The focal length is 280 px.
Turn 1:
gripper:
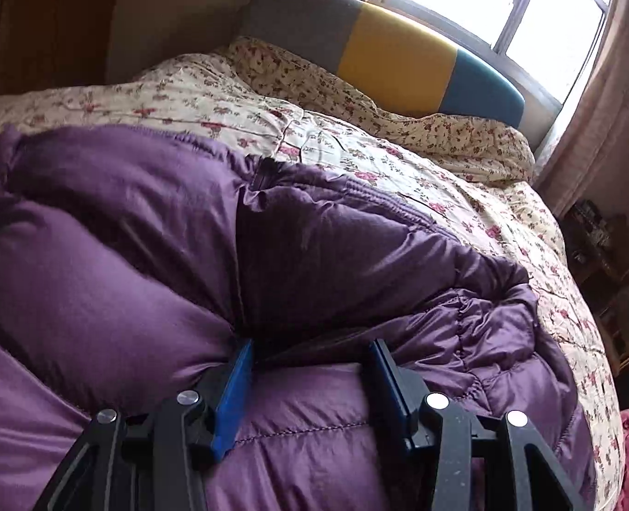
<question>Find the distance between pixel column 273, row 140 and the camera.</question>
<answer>about 0.307 meters</answer>
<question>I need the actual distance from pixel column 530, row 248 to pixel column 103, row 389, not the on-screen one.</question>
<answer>about 0.546 meters</answer>
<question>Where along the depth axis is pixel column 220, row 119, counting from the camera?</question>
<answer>about 0.308 meters</answer>
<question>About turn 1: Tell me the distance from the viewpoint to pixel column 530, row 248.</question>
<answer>about 0.383 meters</answer>
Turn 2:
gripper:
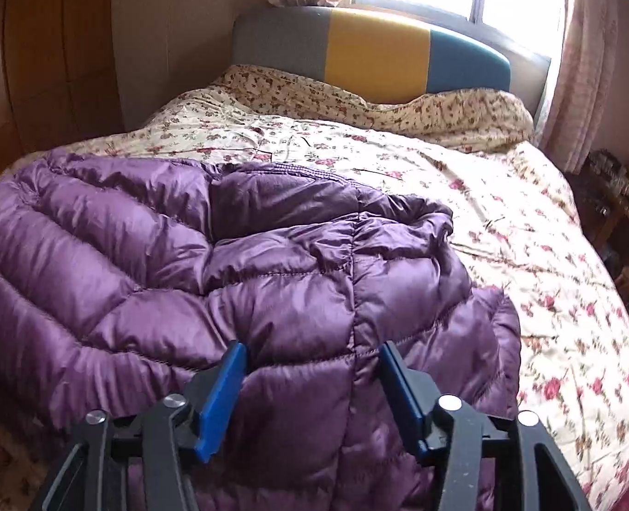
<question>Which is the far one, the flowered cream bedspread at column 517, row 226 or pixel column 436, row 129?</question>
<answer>pixel column 436, row 129</answer>
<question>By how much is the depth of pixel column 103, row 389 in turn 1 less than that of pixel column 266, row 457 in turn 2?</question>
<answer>0.039 meters</answer>
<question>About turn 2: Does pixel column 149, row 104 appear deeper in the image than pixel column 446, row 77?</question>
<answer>yes</answer>
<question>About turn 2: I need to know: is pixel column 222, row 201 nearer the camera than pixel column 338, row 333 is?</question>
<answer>no</answer>
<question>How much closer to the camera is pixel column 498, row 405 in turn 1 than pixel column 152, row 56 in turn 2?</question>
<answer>1.020 meters</answer>
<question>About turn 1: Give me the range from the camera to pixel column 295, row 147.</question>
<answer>about 0.316 meters</answer>
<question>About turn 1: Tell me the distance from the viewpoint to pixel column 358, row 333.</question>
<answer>about 0.118 meters</answer>
